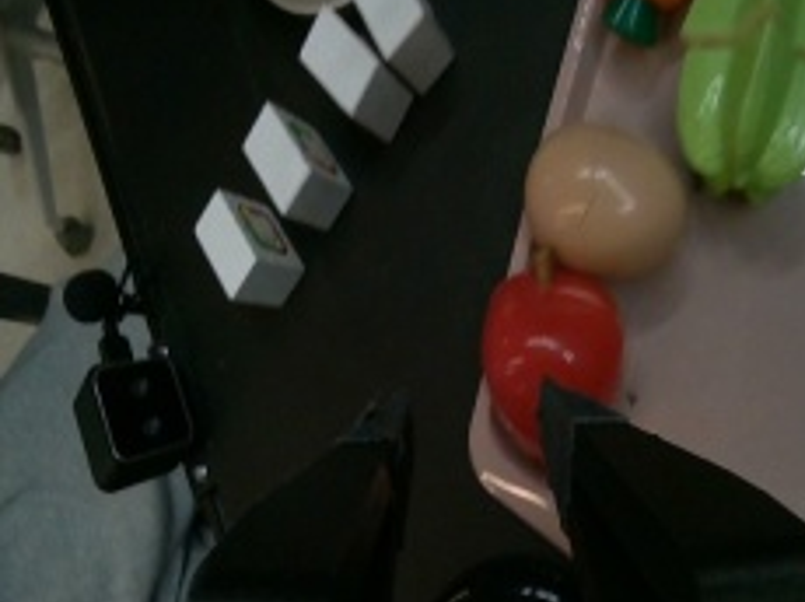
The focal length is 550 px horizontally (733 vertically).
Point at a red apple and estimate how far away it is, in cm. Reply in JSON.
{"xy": [565, 327], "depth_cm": 19.8}
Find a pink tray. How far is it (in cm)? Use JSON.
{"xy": [764, 351], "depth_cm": 21.2}
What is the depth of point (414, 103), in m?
0.278
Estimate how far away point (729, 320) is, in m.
0.217
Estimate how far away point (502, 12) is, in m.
0.260
